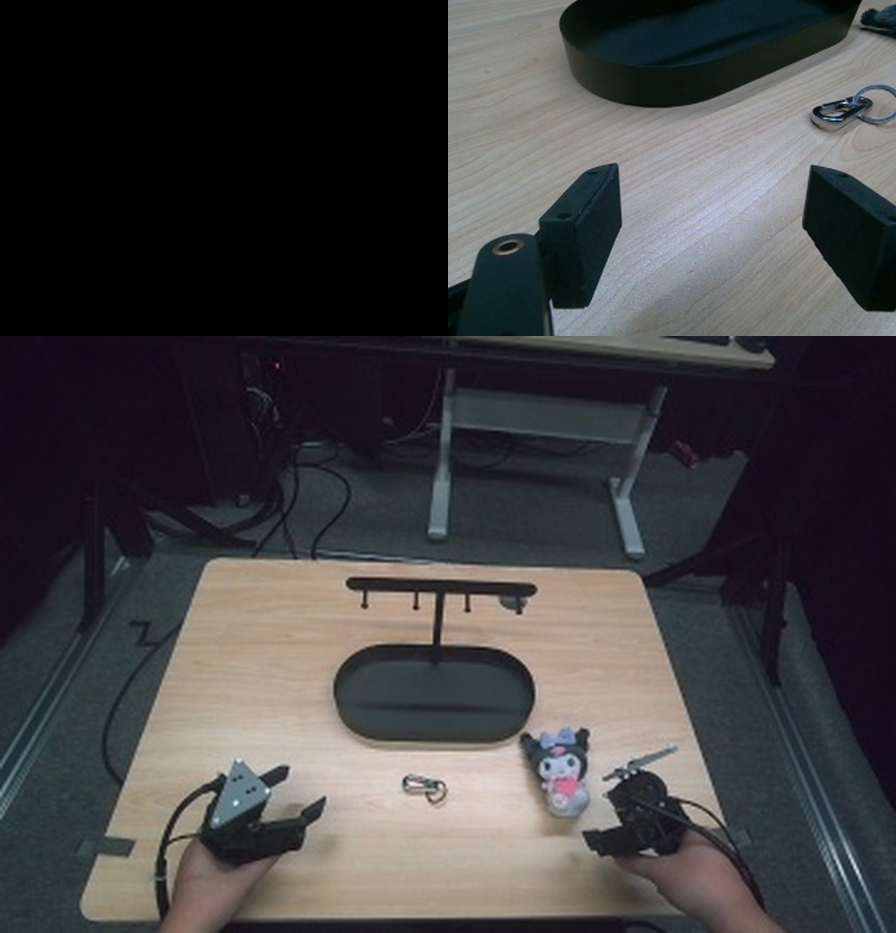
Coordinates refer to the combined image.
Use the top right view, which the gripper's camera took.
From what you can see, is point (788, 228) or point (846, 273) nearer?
point (846, 273)

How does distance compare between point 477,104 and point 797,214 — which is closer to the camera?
point 797,214

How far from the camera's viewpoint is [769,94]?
22.3cm

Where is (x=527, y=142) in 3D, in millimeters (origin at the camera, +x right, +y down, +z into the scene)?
(-89, -16, 191)

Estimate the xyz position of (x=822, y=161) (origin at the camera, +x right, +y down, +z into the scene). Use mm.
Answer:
(90, -4, 178)

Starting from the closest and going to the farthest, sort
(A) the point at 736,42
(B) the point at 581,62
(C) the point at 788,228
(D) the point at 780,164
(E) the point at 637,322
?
(E) the point at 637,322 < (C) the point at 788,228 < (D) the point at 780,164 < (B) the point at 581,62 < (A) the point at 736,42

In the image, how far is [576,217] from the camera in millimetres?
69

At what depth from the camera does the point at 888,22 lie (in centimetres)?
27.9

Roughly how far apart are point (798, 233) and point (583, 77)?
17.5 cm

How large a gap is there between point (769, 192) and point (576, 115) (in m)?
0.135

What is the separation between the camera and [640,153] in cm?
18.4

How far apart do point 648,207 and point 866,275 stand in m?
0.105

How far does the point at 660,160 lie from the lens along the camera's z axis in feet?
0.590

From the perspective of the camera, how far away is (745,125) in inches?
7.88

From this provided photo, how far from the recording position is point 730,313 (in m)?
0.123

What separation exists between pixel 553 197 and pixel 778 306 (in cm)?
12.1

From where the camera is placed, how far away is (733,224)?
5.92 inches
